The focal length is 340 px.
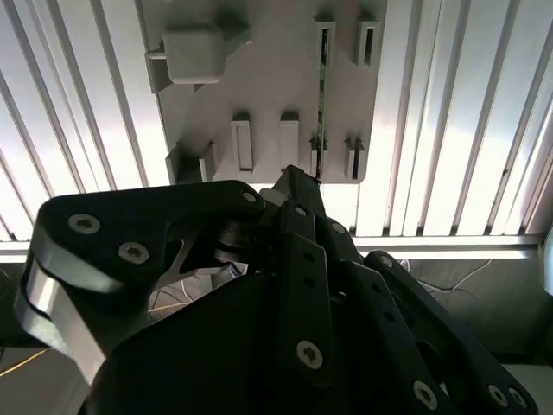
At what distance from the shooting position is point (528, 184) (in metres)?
0.370

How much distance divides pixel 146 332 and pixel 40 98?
14.80 inches

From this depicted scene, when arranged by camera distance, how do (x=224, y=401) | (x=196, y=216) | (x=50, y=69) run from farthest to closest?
1. (x=50, y=69)
2. (x=196, y=216)
3. (x=224, y=401)

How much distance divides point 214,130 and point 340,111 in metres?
0.125

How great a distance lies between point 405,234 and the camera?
41.1cm

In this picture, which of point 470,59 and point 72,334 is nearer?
point 72,334

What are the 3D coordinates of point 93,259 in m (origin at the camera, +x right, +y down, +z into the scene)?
(-0.037, 0.011, 0.069)

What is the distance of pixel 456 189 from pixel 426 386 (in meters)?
0.355

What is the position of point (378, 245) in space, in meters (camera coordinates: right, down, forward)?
(0.127, 0.049, 0.421)

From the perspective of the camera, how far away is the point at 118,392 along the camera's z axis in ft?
0.173

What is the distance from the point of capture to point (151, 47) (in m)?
0.311

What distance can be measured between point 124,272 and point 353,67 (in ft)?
0.965

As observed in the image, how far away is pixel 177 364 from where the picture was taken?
6.0 cm

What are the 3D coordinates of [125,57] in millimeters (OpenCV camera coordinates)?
(-141, -139, 319)

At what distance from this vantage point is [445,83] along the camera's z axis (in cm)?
31.9

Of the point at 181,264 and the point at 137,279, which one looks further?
the point at 181,264

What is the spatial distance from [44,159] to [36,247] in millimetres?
375

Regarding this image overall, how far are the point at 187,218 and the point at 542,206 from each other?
1.422 ft

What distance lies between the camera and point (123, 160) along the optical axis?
0.377 meters

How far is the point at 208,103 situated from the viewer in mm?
332

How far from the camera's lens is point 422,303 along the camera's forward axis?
4.17 inches

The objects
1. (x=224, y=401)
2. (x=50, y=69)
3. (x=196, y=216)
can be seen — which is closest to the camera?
(x=224, y=401)

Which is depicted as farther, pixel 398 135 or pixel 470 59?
pixel 398 135
